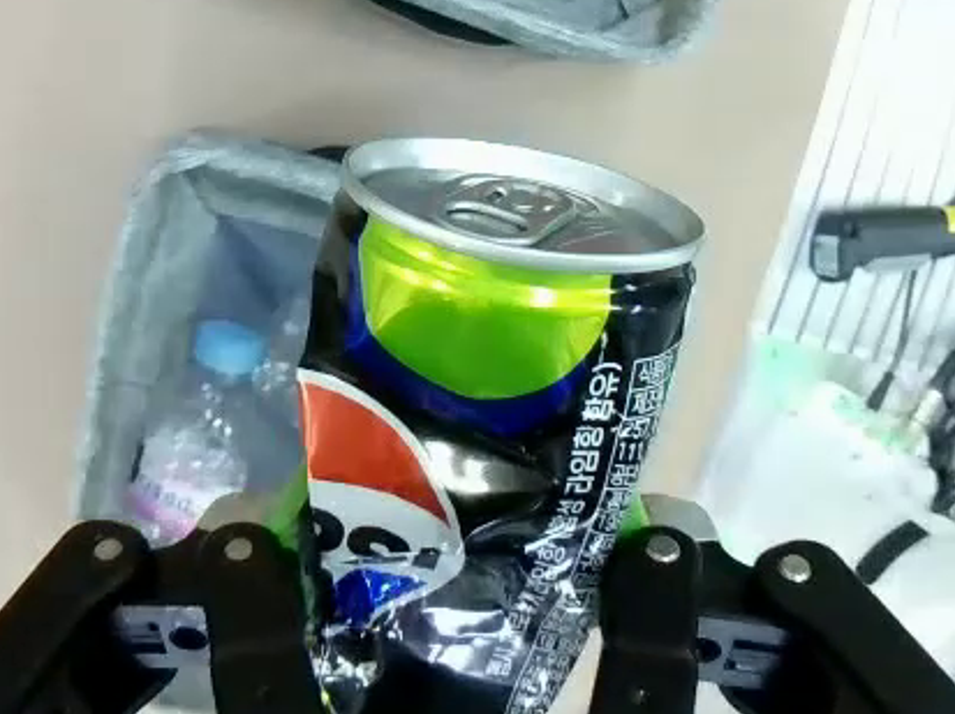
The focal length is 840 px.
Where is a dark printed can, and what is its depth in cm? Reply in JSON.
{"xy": [502, 292], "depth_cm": 10.4}
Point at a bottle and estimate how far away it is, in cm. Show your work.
Pixel: (190, 460)
Edge pixels: (163, 418), (247, 458)
Size in the image = sqrt((247 - 163)**2 + (458 - 418)**2) = 93 px
Real size ~ 4.9 cm
Distance from the camera = focal length * real size / size in the image = 840 * 4.9 / 93 = 44.3 cm
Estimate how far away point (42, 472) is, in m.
0.427
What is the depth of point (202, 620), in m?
0.106
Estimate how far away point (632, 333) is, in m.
0.108
